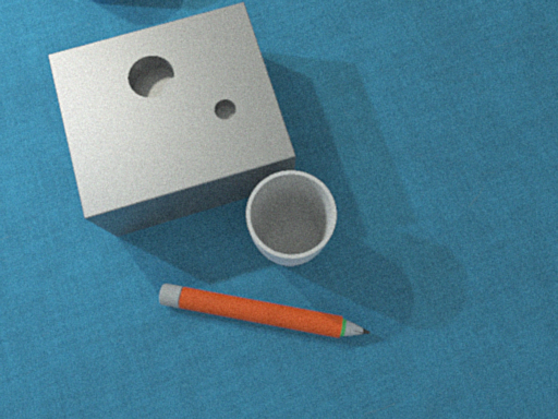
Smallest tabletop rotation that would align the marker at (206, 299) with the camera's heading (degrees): 79
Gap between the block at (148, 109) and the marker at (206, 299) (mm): 39
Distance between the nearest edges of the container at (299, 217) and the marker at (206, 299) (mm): 24
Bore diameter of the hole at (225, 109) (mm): 13
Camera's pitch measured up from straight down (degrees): 14
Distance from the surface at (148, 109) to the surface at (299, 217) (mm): 113
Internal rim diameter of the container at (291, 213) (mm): 44
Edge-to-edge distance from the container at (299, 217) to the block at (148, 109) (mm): 7
